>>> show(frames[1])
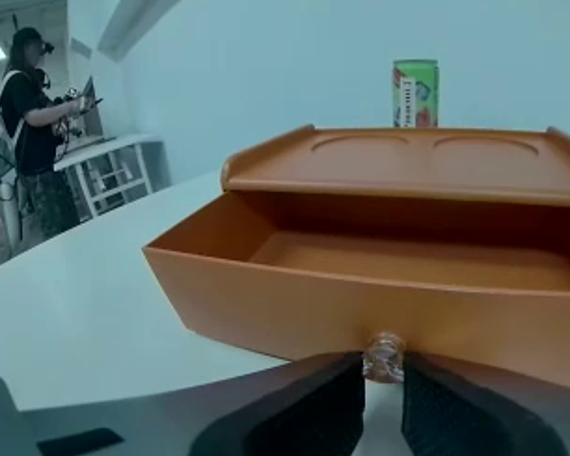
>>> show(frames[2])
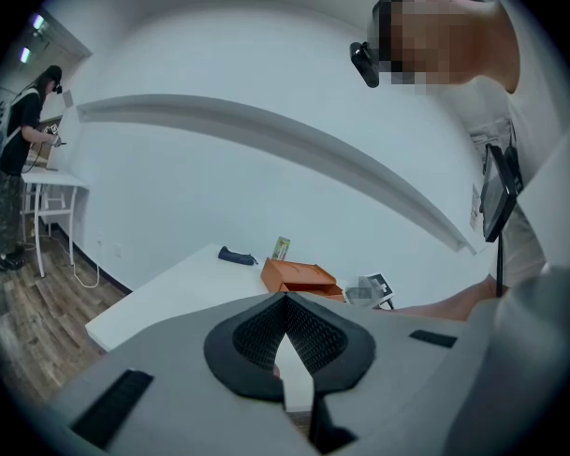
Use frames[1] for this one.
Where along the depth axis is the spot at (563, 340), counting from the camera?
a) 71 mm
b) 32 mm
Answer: a)
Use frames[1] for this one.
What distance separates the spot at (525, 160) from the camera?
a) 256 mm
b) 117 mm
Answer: b)
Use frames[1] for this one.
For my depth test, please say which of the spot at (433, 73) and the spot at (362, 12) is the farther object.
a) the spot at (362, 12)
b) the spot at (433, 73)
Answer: a)
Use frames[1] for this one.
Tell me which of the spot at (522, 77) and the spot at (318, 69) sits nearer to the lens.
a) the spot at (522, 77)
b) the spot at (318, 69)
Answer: a)
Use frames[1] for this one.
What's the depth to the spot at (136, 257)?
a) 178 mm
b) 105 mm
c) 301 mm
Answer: c)
